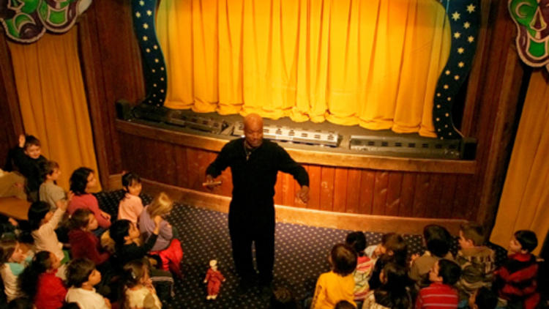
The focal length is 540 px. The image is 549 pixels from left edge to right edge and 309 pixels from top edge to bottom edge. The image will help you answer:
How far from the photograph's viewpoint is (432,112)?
4.99 meters

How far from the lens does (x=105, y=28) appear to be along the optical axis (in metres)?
5.26

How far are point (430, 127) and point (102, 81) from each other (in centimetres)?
330

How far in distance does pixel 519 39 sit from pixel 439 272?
82.2 inches

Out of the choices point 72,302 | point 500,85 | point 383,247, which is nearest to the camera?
point 72,302

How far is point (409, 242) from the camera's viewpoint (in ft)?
16.6

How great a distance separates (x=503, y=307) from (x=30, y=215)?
3472 millimetres

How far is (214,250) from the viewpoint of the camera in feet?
16.1

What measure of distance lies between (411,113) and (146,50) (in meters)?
2.72

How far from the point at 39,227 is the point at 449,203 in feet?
11.6

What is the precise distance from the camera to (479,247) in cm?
381

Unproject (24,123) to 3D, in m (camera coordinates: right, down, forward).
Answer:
(-2.48, -0.31, 5.30)

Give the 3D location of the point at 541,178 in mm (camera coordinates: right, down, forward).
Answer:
(2244, 200, 4500)

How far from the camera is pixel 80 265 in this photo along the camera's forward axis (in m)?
3.40

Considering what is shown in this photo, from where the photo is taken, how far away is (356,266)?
377 cm

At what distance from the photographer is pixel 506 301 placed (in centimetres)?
372

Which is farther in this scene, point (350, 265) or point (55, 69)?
point (55, 69)

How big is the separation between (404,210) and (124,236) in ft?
8.68

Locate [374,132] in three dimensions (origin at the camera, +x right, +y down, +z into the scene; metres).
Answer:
(0.98, -0.21, 5.23)

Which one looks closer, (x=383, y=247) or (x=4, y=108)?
(x=383, y=247)

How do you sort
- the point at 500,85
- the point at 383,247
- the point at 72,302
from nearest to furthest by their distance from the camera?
1. the point at 72,302
2. the point at 383,247
3. the point at 500,85

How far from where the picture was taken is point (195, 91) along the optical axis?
5.65 meters

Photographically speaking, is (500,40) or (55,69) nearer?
(500,40)
